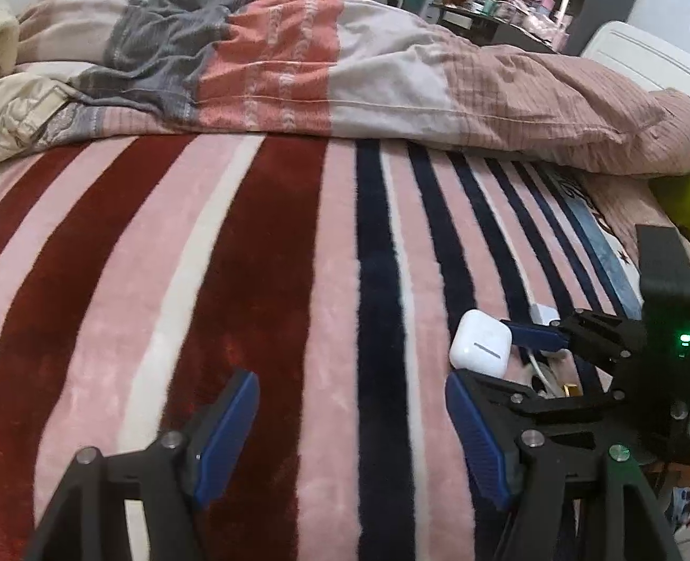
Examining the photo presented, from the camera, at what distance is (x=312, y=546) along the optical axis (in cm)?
11.6

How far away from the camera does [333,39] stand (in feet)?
1.033

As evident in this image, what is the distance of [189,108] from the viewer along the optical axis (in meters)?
0.296

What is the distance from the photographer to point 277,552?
0.362ft

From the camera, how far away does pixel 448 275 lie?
25.7 cm

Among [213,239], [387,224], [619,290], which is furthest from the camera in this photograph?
[619,290]

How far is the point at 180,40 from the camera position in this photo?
275 millimetres

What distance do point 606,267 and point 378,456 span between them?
424mm

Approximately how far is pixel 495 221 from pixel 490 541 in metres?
0.312

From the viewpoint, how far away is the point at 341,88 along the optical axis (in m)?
0.323

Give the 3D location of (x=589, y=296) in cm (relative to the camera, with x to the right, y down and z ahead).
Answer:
(28.2, 1.7, 29.7)

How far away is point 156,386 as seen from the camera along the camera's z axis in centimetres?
14.7

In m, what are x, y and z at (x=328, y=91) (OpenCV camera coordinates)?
(-0.019, -0.213, 0.322)

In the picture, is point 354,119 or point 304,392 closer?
point 304,392

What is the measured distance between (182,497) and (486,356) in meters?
0.190

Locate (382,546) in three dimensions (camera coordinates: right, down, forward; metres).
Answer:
(0.018, 0.134, 0.122)

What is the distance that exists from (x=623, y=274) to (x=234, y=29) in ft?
2.048

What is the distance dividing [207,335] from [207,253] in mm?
64

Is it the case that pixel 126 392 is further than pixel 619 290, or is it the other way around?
pixel 619 290

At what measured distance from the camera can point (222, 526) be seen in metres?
0.112

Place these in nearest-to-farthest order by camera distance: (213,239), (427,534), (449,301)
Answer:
1. (427,534)
2. (213,239)
3. (449,301)

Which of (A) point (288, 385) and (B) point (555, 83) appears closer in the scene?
(A) point (288, 385)

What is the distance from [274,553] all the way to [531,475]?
0.408ft
